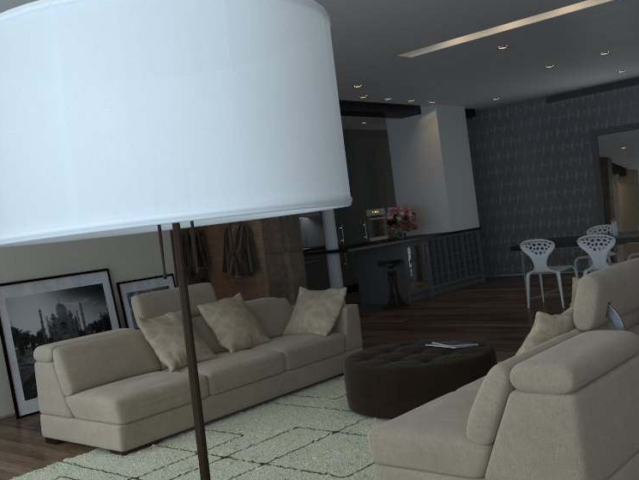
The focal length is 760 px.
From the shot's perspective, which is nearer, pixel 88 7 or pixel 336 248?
pixel 88 7

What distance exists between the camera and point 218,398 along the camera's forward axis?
17.8ft

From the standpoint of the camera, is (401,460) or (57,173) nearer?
(57,173)

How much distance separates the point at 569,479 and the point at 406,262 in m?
8.44

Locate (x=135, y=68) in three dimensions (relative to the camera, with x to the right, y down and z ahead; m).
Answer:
(-0.28, -0.26, 1.14)

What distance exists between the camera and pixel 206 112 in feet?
3.81

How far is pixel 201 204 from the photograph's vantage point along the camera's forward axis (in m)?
1.16

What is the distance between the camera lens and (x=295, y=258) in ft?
30.9

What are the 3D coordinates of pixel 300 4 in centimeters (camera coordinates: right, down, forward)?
(-3, -40, 129)

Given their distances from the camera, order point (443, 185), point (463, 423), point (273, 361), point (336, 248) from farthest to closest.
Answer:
point (443, 185) > point (336, 248) > point (273, 361) > point (463, 423)

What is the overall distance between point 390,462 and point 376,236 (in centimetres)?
1118

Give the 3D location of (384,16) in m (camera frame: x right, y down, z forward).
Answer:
(0.55, -1.89, 6.40)

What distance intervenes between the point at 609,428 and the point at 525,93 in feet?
32.5

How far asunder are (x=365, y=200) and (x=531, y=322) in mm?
6461

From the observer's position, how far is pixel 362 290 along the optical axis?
11.8 m

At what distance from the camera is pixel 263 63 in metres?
1.22

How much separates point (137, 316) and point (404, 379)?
2.19 m

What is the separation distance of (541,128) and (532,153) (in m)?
0.45

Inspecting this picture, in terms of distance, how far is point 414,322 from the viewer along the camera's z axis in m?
9.29

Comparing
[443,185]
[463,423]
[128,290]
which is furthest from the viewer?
[443,185]

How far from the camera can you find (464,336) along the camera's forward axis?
791 centimetres

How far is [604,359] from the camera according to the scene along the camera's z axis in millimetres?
3088

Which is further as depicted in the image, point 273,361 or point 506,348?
point 506,348
